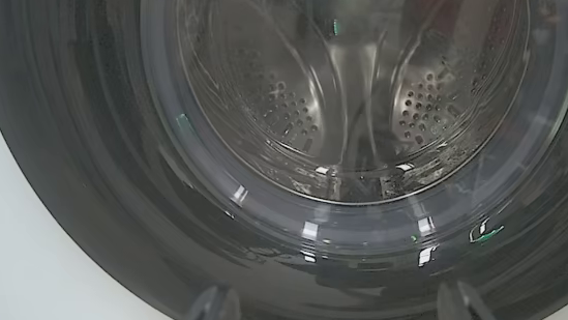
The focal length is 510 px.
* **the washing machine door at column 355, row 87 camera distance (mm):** 386
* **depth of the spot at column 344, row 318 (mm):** 397
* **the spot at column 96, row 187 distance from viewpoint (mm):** 366
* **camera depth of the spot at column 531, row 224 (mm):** 357
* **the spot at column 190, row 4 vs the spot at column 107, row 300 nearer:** spot at column 190, row 4
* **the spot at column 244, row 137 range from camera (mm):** 407
